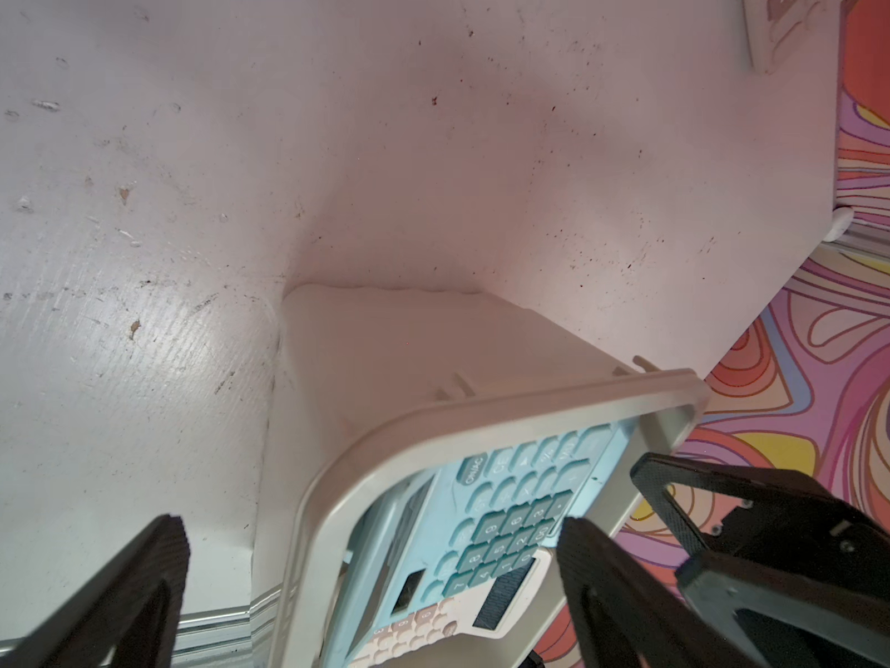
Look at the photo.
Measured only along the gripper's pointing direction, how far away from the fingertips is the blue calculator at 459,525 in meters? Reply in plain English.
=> That'd be 0.046 meters.
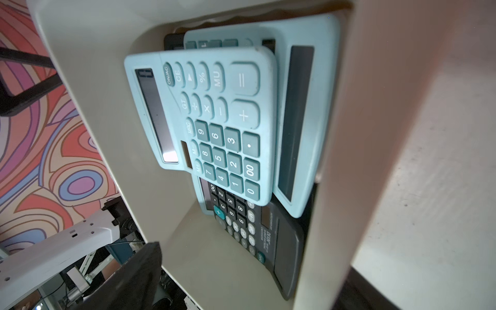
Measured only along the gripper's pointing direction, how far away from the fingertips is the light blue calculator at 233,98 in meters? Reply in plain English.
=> That'd be 0.061 meters.
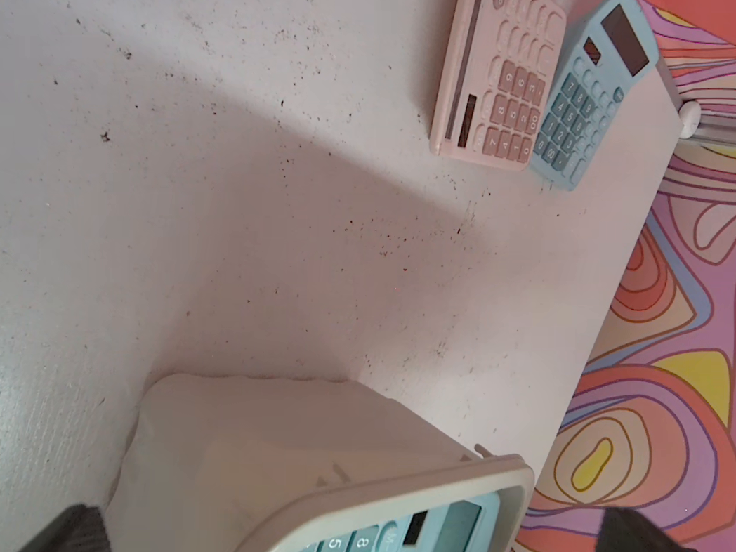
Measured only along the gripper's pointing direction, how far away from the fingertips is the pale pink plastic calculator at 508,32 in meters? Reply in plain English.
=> That'd be 0.298 meters.
